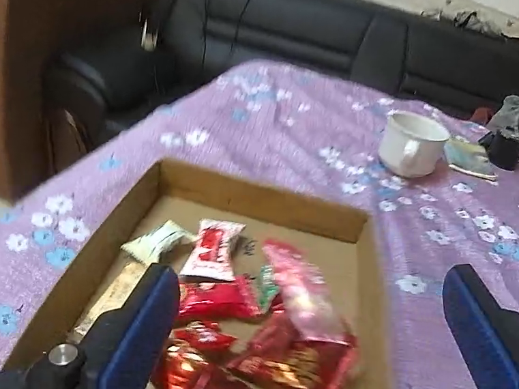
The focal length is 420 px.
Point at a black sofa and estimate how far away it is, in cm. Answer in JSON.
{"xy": [383, 35], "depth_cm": 152.0}
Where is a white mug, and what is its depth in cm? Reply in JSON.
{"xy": [409, 145], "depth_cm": 48.8}
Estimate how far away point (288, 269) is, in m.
0.280
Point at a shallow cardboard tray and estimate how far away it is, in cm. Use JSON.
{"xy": [262, 188], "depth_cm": 37.3}
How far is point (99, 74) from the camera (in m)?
1.191
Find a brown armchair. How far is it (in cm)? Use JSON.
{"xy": [1, 49], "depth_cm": 97.8}
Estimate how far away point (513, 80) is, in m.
1.495
